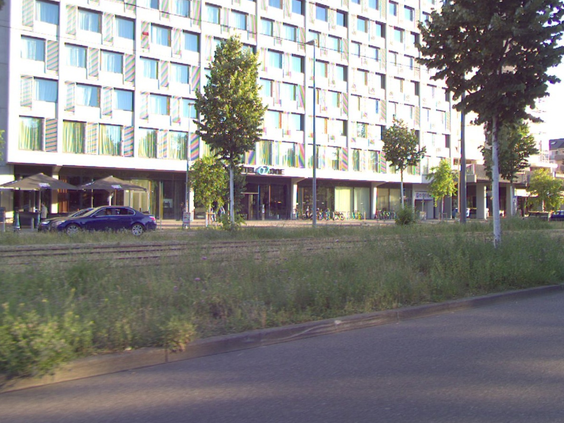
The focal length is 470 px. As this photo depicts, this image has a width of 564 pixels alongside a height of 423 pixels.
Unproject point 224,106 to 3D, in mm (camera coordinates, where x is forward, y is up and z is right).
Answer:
(17064, 3750, -2129)

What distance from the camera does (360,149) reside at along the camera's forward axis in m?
51.4

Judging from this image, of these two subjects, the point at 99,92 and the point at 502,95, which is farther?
the point at 99,92

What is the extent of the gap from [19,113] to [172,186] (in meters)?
43.8

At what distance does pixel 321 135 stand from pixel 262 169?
8.20m

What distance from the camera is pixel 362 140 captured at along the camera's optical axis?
51.6 metres

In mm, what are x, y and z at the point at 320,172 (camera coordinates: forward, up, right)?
(48059, 3850, 3899)

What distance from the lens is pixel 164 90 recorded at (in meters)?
38.3

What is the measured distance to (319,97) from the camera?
157 feet

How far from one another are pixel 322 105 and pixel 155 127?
18.4 meters

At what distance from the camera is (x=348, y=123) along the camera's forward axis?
50.4 m

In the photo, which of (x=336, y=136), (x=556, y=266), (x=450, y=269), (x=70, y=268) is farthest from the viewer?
(x=336, y=136)

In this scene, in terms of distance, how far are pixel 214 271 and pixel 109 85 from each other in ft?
105

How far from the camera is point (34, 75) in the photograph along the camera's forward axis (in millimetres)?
33063

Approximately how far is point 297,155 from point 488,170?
1459 inches

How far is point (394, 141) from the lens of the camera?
25378 mm

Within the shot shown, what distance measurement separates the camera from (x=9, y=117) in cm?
3179

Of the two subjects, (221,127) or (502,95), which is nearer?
(502,95)

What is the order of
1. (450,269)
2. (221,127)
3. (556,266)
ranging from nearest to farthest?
(450,269) < (556,266) < (221,127)

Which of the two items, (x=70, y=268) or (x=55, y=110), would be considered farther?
(x=55, y=110)

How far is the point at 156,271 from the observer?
7.73 metres

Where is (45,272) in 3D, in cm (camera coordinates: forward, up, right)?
(655, -84, -339)

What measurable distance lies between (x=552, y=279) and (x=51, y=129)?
33895 millimetres
